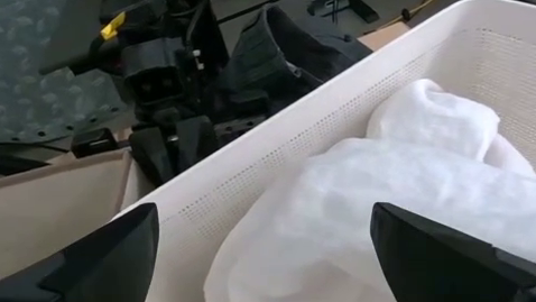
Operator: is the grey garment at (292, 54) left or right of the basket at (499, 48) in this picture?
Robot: left
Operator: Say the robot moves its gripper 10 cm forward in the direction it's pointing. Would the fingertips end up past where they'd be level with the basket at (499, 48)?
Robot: No.
